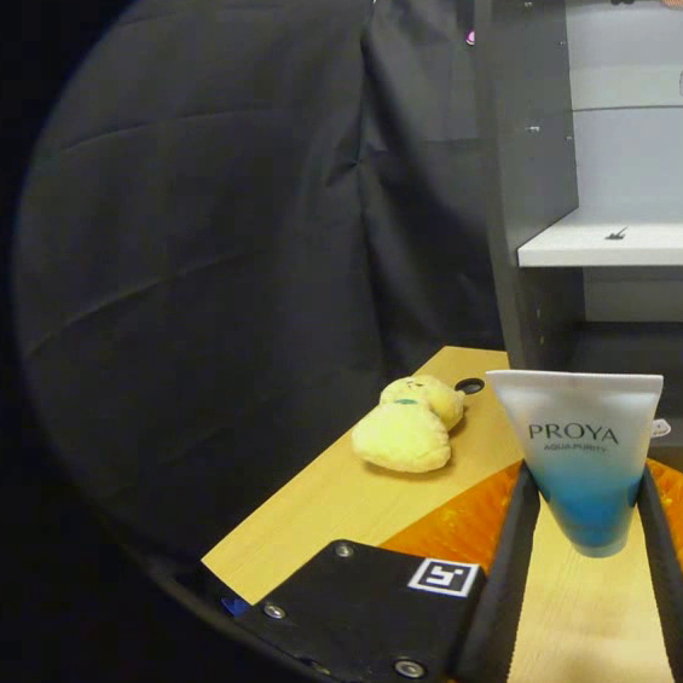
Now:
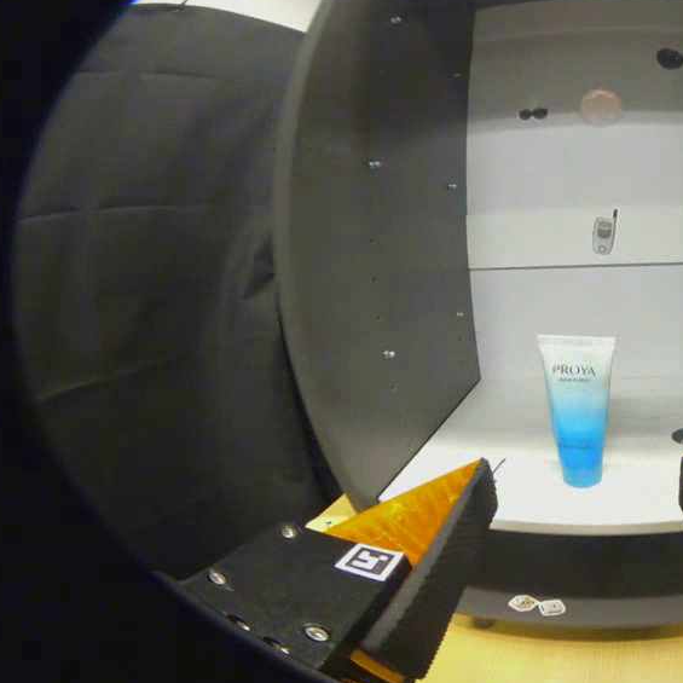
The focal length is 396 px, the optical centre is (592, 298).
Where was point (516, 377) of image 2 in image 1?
[615, 205]
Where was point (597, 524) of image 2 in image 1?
out of view
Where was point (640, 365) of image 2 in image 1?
out of view
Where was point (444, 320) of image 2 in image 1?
[561, 140]
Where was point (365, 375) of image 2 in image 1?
[521, 137]
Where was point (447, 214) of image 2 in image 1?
[561, 63]
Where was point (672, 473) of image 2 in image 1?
out of view
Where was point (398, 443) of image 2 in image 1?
[535, 210]
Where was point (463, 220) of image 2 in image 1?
[569, 75]
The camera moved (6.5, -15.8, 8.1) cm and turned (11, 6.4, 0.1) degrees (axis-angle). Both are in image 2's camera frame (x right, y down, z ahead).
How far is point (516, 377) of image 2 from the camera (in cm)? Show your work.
Same point in image 1: (615, 205)
Lens distortion: too large to triangulate
Depth ≈ 48.3 cm
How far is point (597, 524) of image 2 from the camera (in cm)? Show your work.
Same point in image 1: out of view, so can't triangulate
Depth ≈ 22.1 cm
